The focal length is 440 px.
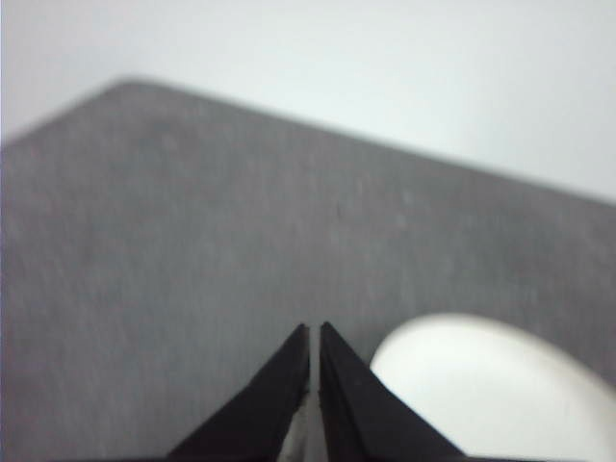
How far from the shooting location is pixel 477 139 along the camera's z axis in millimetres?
725

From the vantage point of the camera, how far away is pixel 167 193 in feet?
1.454

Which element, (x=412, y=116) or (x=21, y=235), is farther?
(x=412, y=116)

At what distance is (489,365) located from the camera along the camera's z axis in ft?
1.107

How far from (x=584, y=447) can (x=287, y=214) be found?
320 mm

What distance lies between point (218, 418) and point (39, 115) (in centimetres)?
82.2

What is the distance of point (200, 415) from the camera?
0.813ft

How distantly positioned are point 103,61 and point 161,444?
0.646 m

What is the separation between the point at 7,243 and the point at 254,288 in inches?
7.32

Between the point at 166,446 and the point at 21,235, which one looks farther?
the point at 21,235

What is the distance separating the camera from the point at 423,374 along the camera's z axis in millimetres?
314

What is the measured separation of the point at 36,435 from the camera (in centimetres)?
21.6

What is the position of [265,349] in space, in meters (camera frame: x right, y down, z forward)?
(-0.034, 0.081, 0.300)

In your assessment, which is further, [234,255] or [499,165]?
[499,165]

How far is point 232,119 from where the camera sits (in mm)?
677

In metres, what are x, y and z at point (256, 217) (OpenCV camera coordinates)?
(-0.060, -0.015, 0.447)

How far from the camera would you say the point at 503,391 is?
1.062 feet
